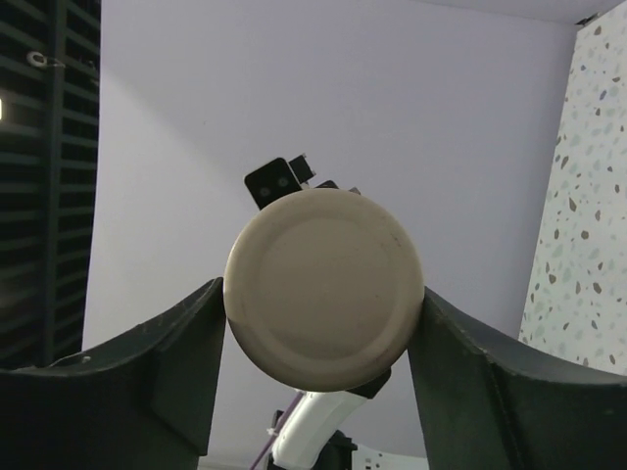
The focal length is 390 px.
The depth gap between the spot at (x=286, y=218) and the farther spot at (x=450, y=177) is 26.2 inches.
The depth gap between the spot at (x=404, y=260) and the farther spot at (x=68, y=176) is 89.6 inches.
Looking through the camera, the spot at (x=428, y=170) is about 30.7 inches away.
The estimated depth of the spot at (x=204, y=118) from the camera is 30.3 inches.
In the real scene, the spot at (x=450, y=177) and the spot at (x=428, y=170) are separated by 1.8 inches, point to point.
The depth of the spot at (x=133, y=122) is 30.4 inches.
The actual distance between the spot at (x=204, y=118) and the spot at (x=133, y=122) is close to 5.7 inches.
The segment joining the spot at (x=286, y=218) and the spot at (x=404, y=260) has a length of 1.5 inches.
